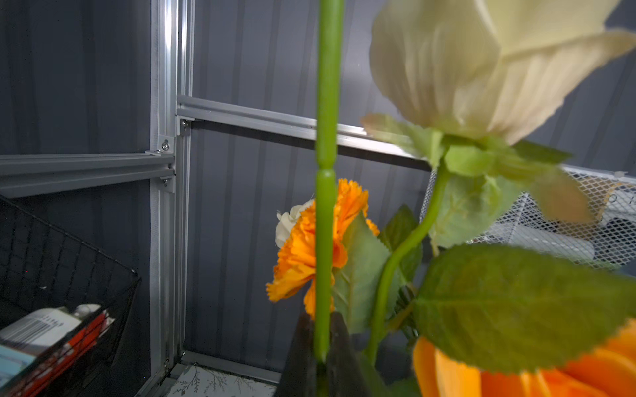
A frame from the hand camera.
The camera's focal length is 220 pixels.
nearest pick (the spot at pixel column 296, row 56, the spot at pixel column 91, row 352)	The spot at pixel column 91, row 352
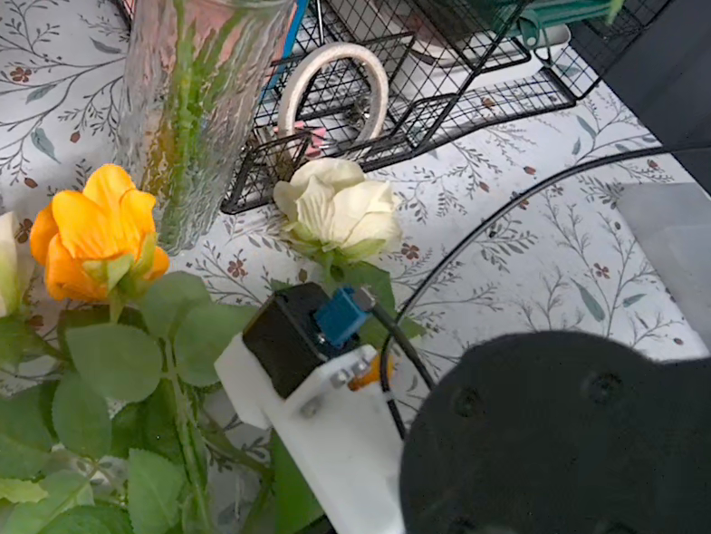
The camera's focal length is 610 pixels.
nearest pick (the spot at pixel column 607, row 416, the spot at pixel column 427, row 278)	The spot at pixel column 607, row 416
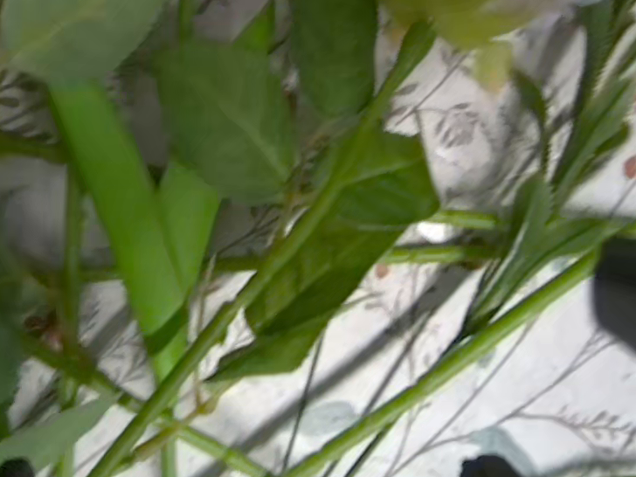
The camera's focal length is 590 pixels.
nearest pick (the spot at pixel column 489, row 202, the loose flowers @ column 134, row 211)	The loose flowers @ column 134, row 211
